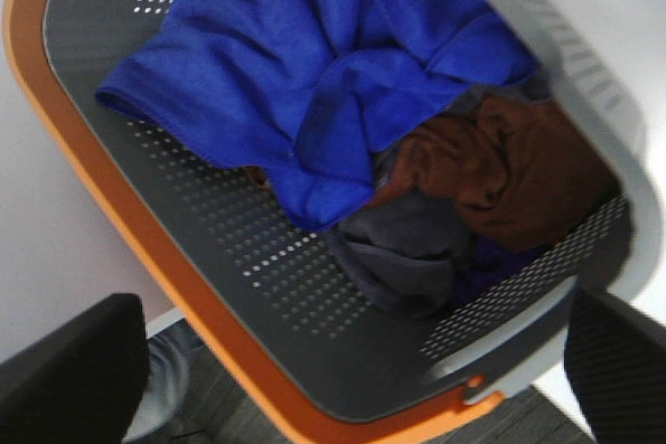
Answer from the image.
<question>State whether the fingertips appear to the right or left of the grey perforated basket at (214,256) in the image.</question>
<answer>right</answer>
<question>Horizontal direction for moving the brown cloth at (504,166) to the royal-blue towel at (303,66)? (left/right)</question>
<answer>left</answer>
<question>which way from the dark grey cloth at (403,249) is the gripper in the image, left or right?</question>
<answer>left</answer>
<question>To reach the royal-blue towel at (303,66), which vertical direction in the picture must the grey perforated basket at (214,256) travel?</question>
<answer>up</answer>
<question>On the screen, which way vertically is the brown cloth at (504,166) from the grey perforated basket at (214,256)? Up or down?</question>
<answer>up</answer>
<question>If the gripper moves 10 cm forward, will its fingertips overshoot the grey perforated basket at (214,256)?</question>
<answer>no</answer>
